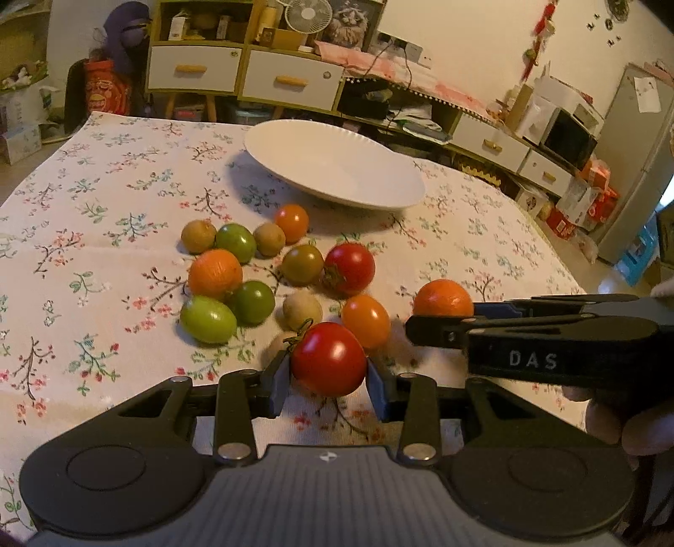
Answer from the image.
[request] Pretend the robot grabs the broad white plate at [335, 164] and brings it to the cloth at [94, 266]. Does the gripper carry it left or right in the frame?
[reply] left
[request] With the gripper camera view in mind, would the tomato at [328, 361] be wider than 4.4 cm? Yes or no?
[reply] No
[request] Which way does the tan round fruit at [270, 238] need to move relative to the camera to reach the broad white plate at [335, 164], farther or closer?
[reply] farther
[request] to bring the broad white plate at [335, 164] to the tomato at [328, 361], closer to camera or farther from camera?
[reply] closer
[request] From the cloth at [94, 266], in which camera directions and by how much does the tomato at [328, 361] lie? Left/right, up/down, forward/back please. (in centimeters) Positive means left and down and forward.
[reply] (-17.6, +4.8, -5.5)
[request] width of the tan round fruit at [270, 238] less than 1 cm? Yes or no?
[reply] No
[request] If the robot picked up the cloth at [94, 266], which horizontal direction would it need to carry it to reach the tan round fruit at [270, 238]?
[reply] right
